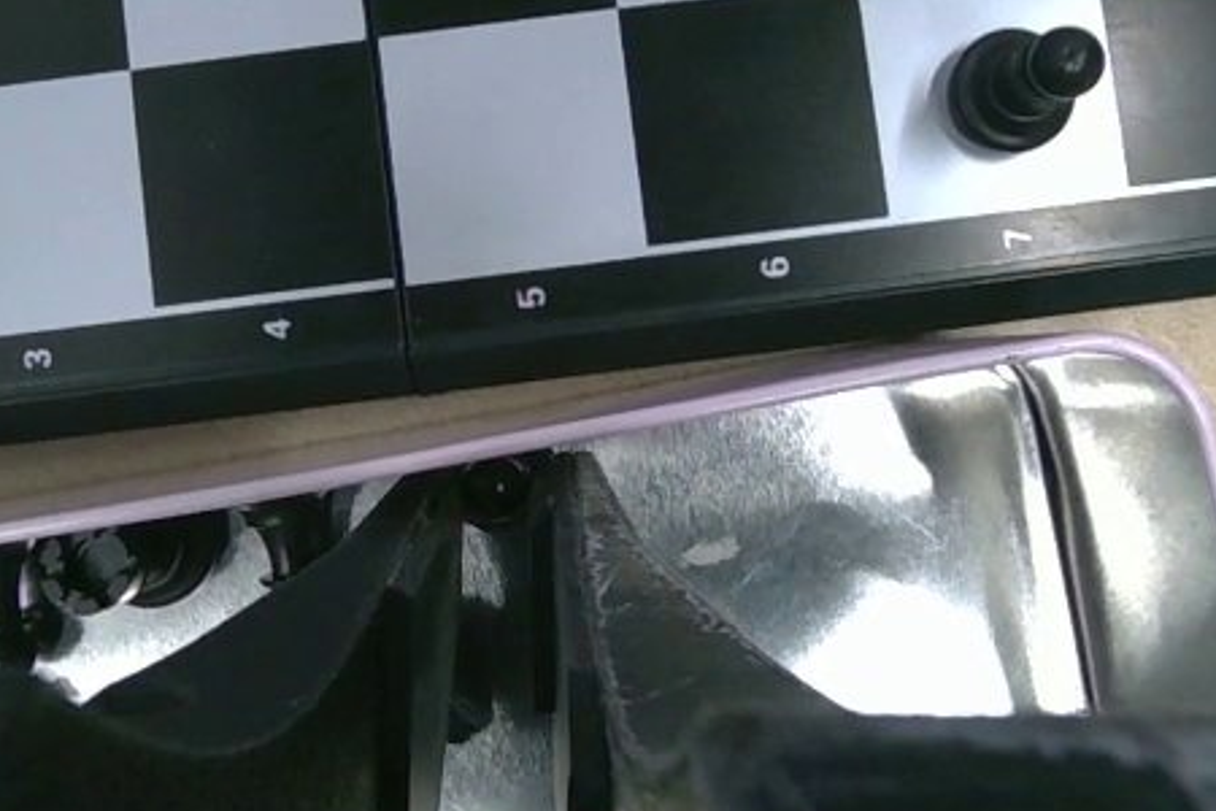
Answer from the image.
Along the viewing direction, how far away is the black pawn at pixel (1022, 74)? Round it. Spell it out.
fourteen centimetres
